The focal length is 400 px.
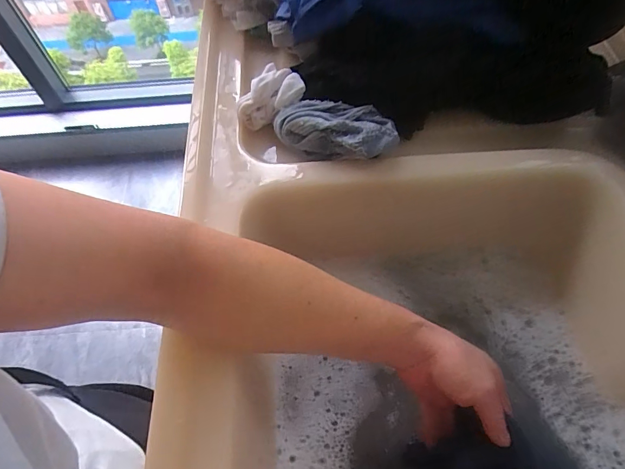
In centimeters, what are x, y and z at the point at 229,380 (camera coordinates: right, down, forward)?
(-8.2, 14.4, 39.4)

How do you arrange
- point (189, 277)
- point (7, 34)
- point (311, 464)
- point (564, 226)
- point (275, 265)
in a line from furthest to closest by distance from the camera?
point (7, 34) > point (564, 226) > point (311, 464) > point (275, 265) > point (189, 277)

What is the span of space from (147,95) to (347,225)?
4.750 feet

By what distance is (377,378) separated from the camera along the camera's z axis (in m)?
0.403

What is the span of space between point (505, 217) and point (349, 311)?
0.785 feet

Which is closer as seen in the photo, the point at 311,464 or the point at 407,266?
the point at 311,464

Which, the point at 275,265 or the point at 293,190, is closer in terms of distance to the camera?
the point at 275,265

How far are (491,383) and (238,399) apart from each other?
0.232 metres

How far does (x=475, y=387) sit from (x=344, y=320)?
120 mm

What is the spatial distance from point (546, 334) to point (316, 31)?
405 millimetres

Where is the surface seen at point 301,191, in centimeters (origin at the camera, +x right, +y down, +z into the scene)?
(-1.1, -4.2, 39.5)

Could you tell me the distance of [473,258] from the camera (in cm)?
45.9

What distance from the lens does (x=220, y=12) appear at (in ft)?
1.735

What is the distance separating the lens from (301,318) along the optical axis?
0.288m

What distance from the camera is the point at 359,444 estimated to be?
1.221 ft

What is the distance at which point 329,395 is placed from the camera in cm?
39.8

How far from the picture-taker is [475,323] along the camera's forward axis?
43.1 cm

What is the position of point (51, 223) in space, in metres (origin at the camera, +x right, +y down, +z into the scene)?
(-0.127, -0.005, 0.194)

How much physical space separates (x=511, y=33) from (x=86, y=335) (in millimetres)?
1362

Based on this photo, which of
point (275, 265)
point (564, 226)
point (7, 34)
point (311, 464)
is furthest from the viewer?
point (7, 34)

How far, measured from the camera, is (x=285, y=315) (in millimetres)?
284

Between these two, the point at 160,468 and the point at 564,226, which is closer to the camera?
the point at 160,468

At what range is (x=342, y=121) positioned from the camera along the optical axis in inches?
15.17
